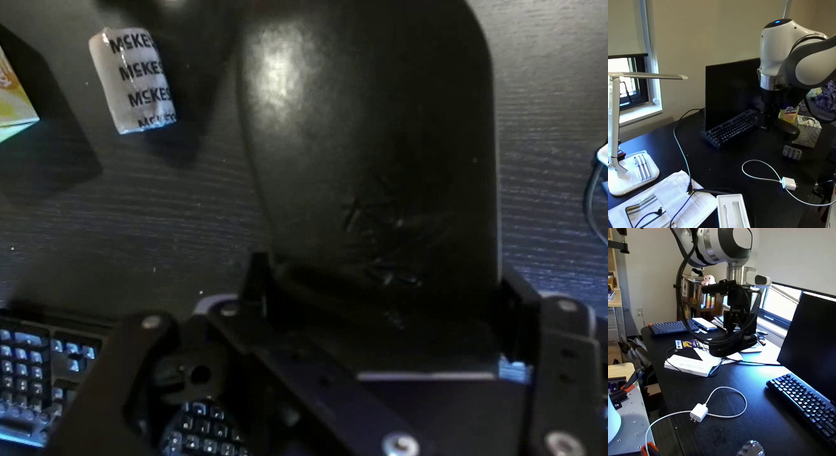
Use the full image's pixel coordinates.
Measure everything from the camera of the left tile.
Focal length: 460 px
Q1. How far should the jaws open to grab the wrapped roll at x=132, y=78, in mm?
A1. Just about 50 millimetres.

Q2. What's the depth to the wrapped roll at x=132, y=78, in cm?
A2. Maybe 36.5 centimetres.

